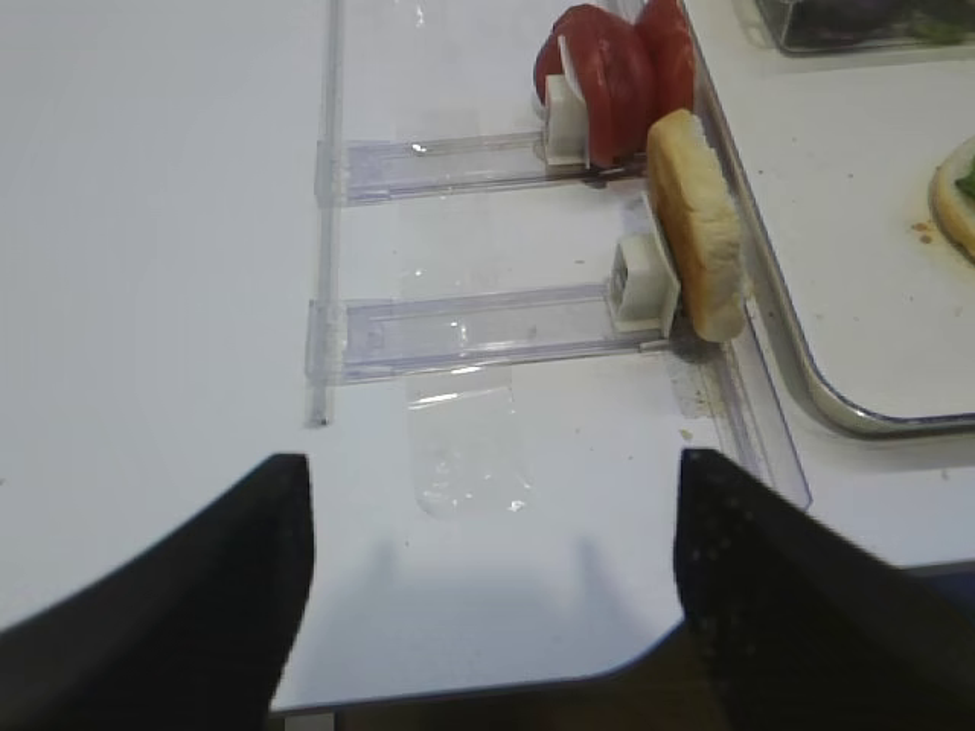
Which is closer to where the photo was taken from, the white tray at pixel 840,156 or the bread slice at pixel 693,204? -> the bread slice
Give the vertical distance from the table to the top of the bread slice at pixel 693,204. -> ~0.087 m
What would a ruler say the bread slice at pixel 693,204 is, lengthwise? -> ~0.085 m
